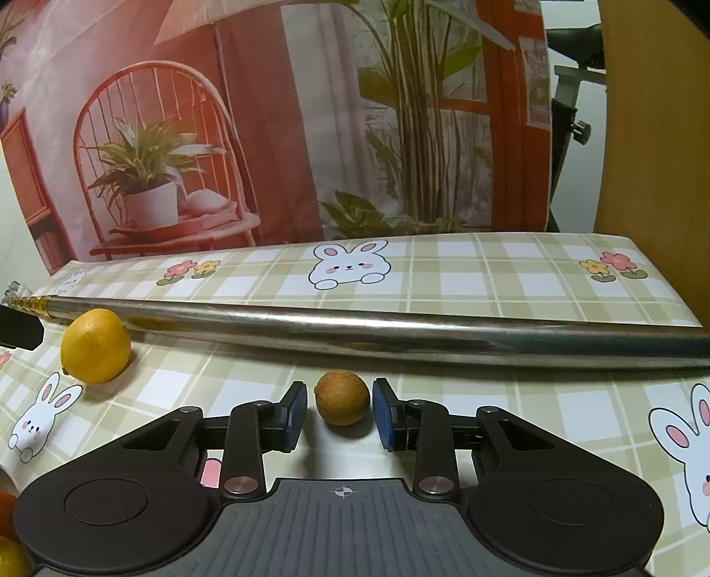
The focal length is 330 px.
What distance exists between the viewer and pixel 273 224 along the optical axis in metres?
0.57

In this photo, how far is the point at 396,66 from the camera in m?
0.37

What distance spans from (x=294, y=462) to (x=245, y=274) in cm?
20.9

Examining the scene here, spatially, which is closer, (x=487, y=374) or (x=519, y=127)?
(x=487, y=374)

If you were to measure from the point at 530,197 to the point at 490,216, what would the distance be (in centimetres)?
7.8

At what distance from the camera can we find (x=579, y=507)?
4.1cm

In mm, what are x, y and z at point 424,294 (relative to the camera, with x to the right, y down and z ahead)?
(62, -12, 242)

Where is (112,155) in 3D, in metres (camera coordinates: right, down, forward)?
(-0.456, -0.307, 0.488)

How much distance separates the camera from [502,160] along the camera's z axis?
427 mm

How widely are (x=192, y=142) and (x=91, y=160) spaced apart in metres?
0.27

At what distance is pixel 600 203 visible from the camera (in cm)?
30.8

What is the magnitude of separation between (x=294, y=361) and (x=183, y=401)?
7.8 cm

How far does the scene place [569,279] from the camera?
0.23 m

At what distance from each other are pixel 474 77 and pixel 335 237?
1.166ft

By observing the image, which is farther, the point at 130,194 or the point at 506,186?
the point at 130,194

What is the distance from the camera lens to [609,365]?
14.1 centimetres

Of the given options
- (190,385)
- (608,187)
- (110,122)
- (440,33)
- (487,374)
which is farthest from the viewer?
(110,122)

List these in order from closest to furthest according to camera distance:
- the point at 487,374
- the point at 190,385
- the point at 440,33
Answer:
the point at 487,374, the point at 190,385, the point at 440,33

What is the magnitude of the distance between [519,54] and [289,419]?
0.54m

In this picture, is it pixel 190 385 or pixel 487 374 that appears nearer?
pixel 487 374

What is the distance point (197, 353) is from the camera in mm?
226

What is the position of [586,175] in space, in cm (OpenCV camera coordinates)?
(59.2, -32.4, 58.9)

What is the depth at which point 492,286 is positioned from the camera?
23.6 cm
